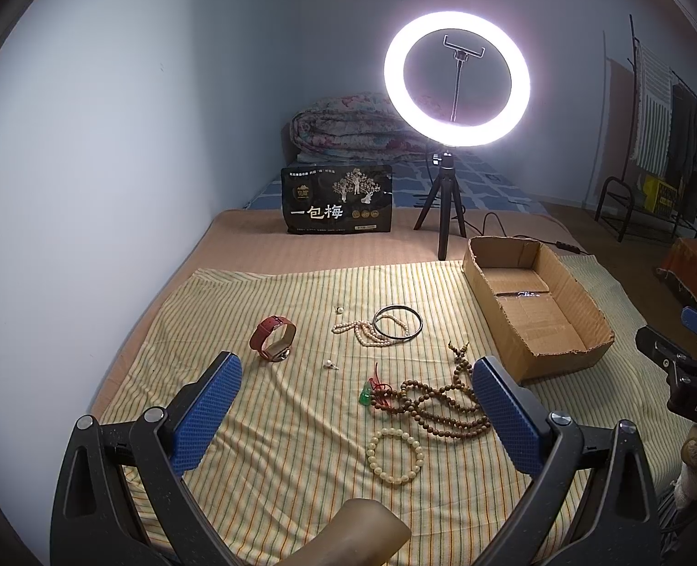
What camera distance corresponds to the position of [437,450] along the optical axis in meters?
0.24

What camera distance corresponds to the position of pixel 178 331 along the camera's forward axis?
14.80 inches

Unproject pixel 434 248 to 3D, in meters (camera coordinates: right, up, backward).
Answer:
(0.176, 0.070, -0.557)

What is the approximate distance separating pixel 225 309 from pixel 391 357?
0.26m

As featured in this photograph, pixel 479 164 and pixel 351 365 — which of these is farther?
pixel 479 164

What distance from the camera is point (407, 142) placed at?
3.769 feet

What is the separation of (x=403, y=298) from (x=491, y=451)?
262mm

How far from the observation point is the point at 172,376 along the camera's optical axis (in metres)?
0.32

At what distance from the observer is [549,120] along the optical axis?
1313 millimetres

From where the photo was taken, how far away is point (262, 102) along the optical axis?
34.09 inches

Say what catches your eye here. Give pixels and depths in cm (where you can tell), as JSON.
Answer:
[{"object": "cream bead bracelet", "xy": [395, 455]}, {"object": "long brown bead string", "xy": [443, 396]}, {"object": "red-strap watch", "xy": [271, 338]}, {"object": "pearl necklace", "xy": [366, 331]}, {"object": "black bangle", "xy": [397, 321]}, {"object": "striped cloth", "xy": [280, 445], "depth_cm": 25.8}]

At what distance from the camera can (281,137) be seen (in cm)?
111.5

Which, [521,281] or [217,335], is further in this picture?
[521,281]

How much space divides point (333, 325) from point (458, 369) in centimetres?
18.1

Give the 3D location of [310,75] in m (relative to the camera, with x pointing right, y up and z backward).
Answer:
(-0.202, 1.078, -1.174)

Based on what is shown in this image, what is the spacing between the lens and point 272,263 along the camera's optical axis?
1.723 feet

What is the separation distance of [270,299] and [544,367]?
40.2cm

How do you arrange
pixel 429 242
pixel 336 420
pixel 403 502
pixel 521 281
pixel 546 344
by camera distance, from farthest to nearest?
pixel 429 242 > pixel 521 281 > pixel 546 344 > pixel 336 420 > pixel 403 502
